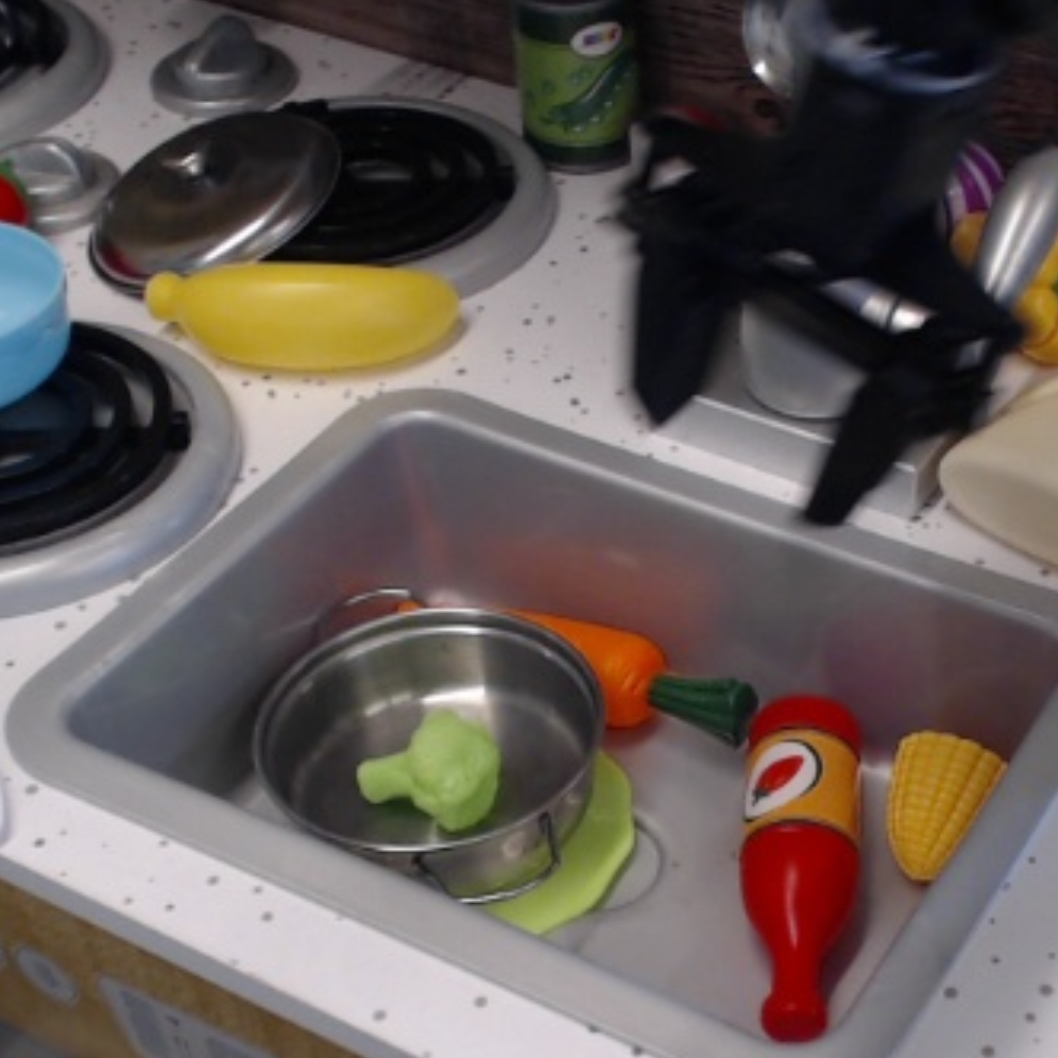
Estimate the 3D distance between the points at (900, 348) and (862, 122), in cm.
5.1
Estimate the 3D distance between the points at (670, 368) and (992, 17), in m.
0.116
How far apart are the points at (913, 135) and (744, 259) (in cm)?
6.0
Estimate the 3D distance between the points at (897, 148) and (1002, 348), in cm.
4.9
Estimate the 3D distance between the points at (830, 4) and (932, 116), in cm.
3.0
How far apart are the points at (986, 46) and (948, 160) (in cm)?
3.3
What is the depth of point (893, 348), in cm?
43.6
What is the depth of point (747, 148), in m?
0.441
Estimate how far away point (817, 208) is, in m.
0.416
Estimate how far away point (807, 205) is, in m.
0.417
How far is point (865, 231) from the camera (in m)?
0.413
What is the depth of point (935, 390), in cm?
43.5
